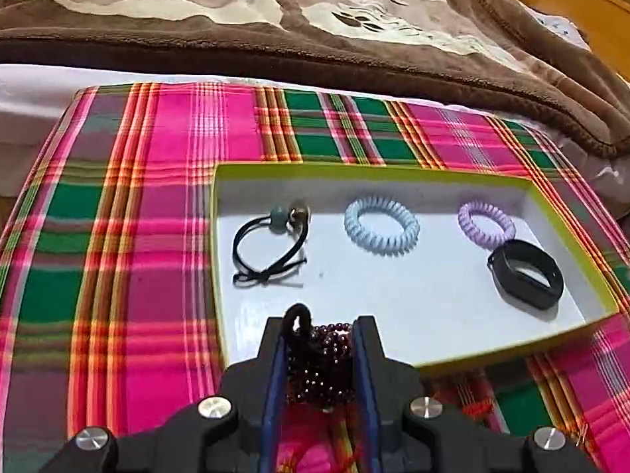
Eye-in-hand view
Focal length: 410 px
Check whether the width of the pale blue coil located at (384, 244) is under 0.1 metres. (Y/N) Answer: Y
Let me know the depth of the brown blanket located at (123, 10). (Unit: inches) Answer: 24.2 inches
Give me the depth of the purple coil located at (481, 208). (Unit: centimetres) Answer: 33.2 centimetres
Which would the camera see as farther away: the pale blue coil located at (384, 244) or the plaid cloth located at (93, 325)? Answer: the pale blue coil
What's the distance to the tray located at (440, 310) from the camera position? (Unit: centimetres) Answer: 25.1 centimetres
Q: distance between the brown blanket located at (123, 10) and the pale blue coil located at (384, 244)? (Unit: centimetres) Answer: 66.6 centimetres
